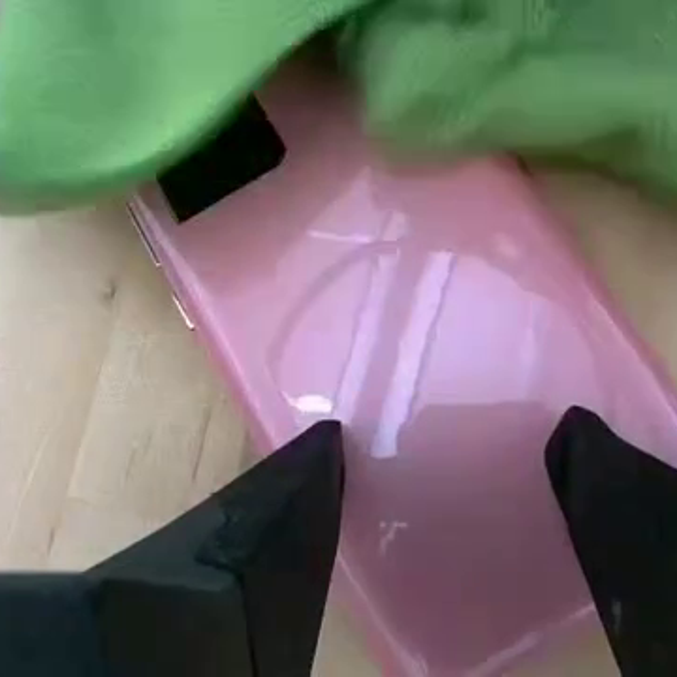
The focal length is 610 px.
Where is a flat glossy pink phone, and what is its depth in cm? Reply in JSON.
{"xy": [435, 377], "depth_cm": 11.5}
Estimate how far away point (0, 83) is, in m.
0.111
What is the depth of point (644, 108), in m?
0.112
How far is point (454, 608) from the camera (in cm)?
10.9
